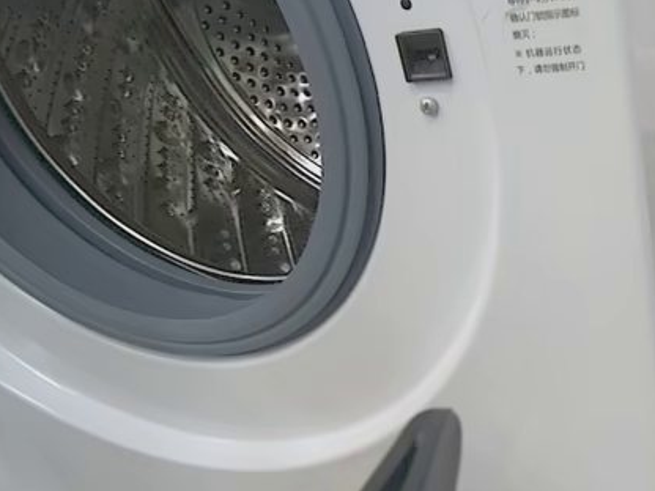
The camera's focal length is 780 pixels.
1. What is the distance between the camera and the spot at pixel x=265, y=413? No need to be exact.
In camera coordinates, the spot at pixel x=265, y=413 has a depth of 52 cm.
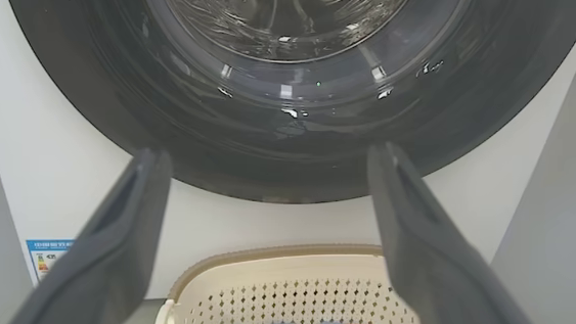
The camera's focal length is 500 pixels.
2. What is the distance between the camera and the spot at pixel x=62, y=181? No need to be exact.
In camera coordinates, the spot at pixel x=62, y=181 has a depth of 52 cm.
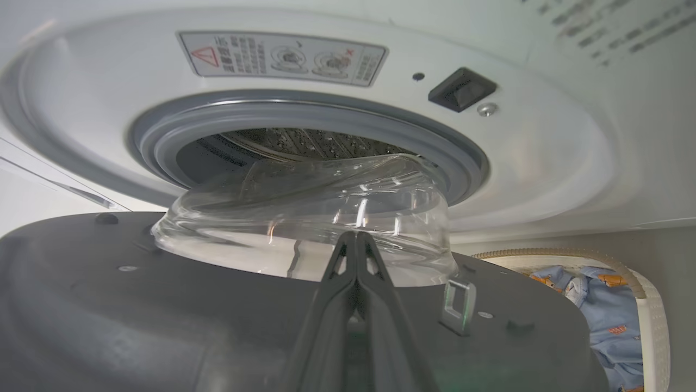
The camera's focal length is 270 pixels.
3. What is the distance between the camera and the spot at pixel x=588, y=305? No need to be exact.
In camera coordinates, the spot at pixel x=588, y=305 has a depth of 39 cm.
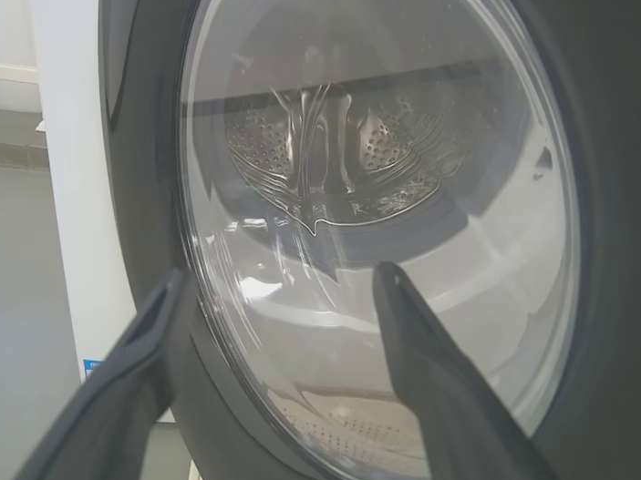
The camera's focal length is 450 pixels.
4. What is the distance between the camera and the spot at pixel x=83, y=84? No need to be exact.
In camera coordinates, the spot at pixel x=83, y=84 has a depth of 36 cm.
